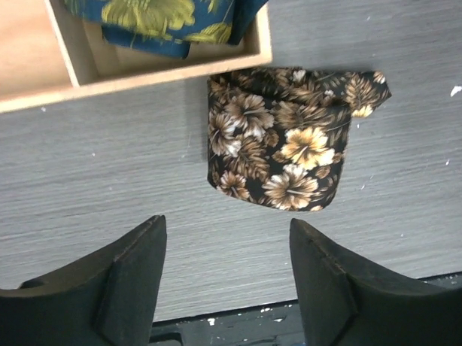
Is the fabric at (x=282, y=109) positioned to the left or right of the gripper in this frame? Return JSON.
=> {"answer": "right"}
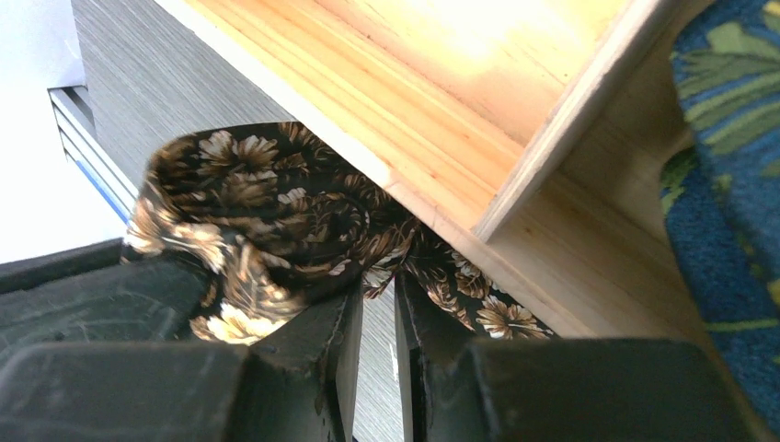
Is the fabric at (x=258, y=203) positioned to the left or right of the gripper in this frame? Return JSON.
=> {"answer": "left"}
